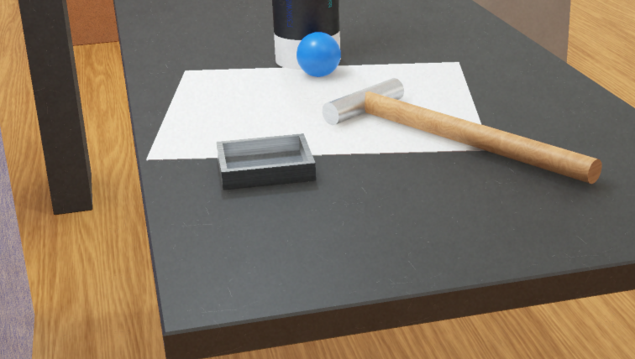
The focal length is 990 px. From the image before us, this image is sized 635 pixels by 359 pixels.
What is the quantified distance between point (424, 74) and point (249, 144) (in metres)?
0.326

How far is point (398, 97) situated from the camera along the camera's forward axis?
1.175 meters

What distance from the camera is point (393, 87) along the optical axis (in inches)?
45.89

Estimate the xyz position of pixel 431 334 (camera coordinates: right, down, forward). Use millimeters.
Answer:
(224, 305, 1959)

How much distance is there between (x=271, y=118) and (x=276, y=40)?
0.203 m

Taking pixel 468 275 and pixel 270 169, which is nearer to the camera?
pixel 468 275

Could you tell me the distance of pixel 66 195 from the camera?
8.181ft

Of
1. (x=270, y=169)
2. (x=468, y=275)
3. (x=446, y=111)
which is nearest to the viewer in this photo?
(x=468, y=275)

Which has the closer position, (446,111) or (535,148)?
(535,148)

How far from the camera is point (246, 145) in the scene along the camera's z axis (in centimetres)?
104.0

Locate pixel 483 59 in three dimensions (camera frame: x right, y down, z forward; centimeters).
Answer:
(22.0, -16.0, 132.1)

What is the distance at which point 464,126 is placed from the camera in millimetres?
1041

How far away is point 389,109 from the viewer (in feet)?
3.640

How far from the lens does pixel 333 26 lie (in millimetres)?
1300

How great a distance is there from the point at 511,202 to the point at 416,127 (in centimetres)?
19.4

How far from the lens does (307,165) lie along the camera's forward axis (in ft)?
3.212

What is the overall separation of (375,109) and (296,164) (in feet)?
0.599

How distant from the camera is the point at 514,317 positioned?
6.567 ft

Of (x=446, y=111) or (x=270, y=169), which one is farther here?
(x=446, y=111)

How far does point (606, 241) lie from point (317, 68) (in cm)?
50.7

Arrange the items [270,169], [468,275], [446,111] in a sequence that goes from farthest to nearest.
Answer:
[446,111] > [270,169] > [468,275]

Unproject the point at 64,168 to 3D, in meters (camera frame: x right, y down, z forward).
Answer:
(-0.626, -0.028, 2.463)

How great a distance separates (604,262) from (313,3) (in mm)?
589
